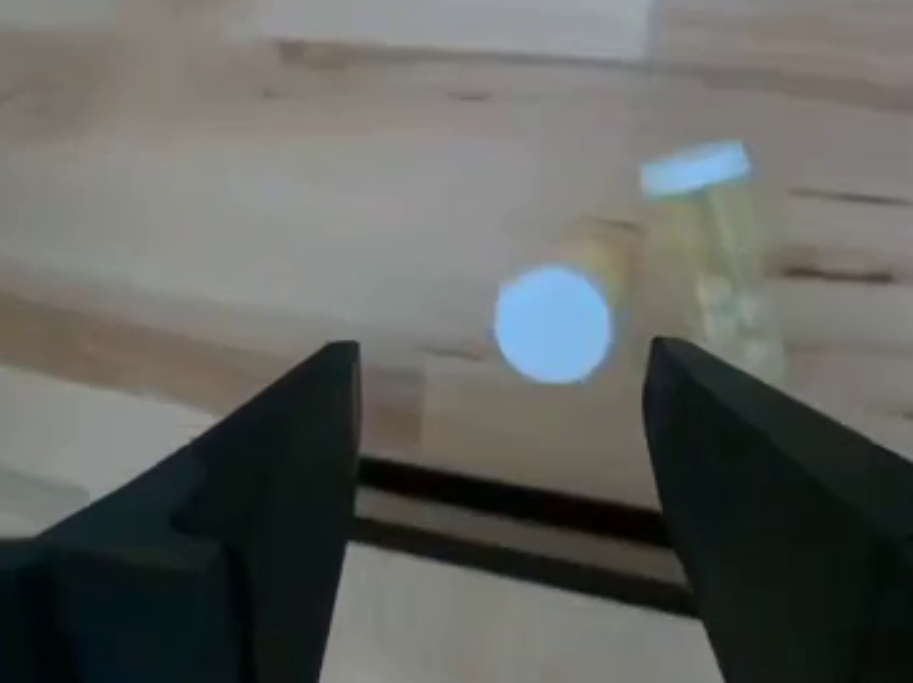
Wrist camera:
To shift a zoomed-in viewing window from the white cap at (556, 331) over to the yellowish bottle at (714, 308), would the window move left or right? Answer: right
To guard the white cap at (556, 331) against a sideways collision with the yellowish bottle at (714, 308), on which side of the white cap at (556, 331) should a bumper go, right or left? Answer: right
